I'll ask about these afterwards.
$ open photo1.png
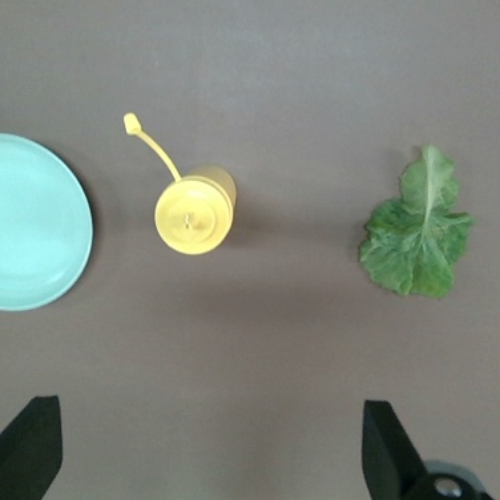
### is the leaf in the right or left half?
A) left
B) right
B

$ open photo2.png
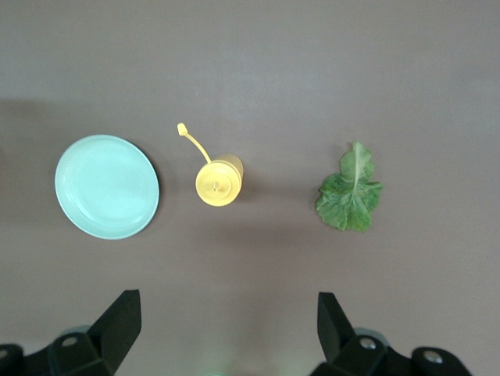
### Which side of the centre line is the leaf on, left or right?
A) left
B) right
B

